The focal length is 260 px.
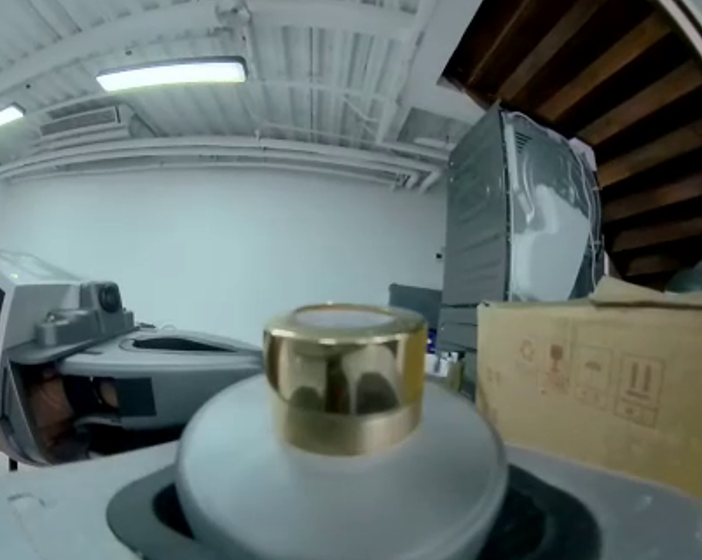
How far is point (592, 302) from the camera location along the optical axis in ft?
0.79

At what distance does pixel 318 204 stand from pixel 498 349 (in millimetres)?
2621

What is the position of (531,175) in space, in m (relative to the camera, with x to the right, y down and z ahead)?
(0.697, -0.416, 0.878)

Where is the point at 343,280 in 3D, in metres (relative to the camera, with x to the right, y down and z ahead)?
(-0.082, -0.001, 2.740)

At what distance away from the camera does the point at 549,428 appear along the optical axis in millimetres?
285

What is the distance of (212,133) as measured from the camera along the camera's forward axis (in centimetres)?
257.0

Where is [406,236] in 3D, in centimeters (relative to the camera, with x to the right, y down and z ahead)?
(61.7, -49.5, 291.7)

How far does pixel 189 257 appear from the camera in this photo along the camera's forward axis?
8.319 ft

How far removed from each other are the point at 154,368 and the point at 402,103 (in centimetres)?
229.8

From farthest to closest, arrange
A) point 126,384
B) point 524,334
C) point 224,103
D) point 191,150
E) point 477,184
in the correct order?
point 191,150
point 224,103
point 477,184
point 524,334
point 126,384

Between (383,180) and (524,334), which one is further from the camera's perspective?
(383,180)

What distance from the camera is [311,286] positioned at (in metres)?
2.68

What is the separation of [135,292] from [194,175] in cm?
146.0

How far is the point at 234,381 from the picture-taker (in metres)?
0.11

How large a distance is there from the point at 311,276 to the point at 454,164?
70.31 inches

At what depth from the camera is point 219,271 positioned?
101.05 inches

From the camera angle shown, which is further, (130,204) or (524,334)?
(130,204)

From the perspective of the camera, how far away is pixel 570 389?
262 mm

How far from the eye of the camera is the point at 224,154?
94.73 inches

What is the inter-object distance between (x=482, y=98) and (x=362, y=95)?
0.91 metres

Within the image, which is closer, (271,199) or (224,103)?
(224,103)

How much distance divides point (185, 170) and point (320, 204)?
64.03 inches

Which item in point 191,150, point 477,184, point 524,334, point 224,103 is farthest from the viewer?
point 191,150
